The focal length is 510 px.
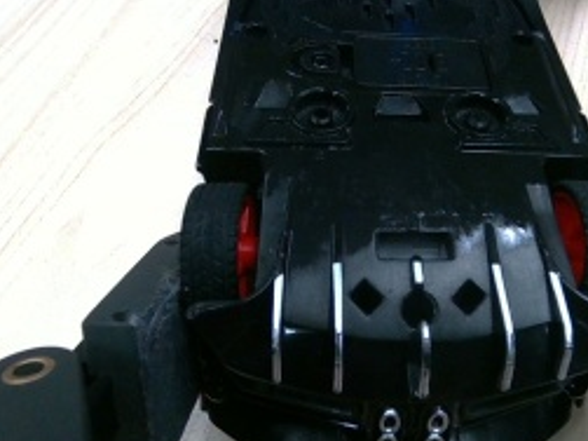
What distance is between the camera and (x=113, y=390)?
64 millimetres

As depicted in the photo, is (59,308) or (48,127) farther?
(48,127)

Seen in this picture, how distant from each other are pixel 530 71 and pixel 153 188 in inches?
3.65

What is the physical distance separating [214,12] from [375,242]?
0.123 m

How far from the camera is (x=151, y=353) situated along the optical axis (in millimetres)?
65

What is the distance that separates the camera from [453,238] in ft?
0.208

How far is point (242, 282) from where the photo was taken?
0.071 metres

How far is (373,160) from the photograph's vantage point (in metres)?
0.071

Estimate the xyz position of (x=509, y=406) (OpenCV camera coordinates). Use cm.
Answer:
(3.0, 2.6, 6.7)

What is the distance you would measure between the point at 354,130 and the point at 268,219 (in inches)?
0.77

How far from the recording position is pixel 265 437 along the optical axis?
7.7 centimetres

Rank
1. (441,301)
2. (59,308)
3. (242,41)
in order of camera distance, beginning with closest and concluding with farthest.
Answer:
(441,301), (242,41), (59,308)

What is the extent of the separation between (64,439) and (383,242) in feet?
0.132

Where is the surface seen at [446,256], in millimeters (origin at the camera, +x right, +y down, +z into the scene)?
(19, 5, 63)

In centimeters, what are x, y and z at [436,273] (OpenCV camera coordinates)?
(1.8, 0.7, 6.2)

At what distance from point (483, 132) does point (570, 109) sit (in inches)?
0.63

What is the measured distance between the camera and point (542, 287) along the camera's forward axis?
0.200 feet

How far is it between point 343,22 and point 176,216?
0.209 ft

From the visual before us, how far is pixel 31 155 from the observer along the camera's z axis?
0.145 metres

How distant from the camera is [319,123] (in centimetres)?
7.6

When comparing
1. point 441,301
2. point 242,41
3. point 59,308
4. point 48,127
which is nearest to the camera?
point 441,301

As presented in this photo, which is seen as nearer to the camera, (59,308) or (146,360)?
(146,360)

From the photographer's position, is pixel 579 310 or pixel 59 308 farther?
pixel 59 308
